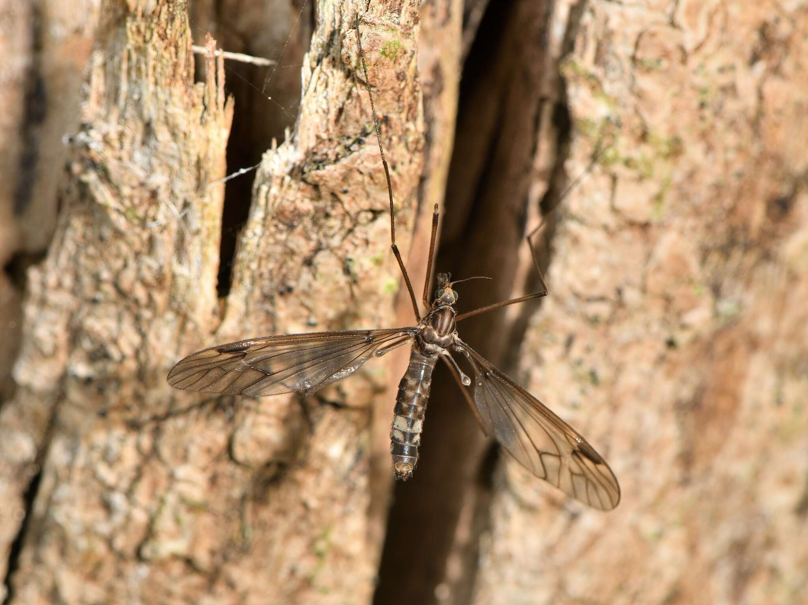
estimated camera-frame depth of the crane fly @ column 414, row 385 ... 7 centimeters
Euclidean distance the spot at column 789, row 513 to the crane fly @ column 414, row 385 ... 4 centimeters
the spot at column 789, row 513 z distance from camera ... 9 centimeters
